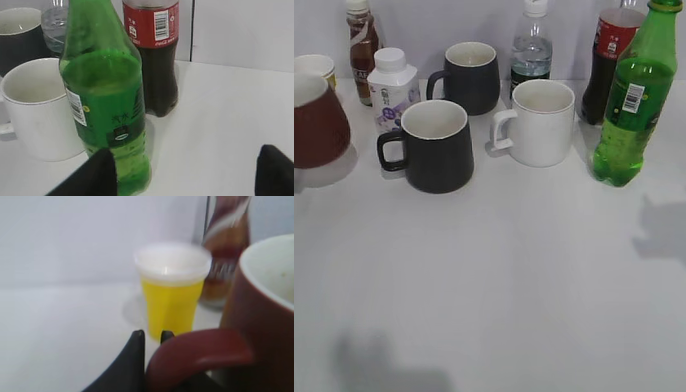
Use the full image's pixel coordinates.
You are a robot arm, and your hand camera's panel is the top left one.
required lateral move for the sprite at (104, 85): Left.
jaw tips to the sprite at (104, 85) forward along the gripper's pointing direction: 10.1 centimeters.
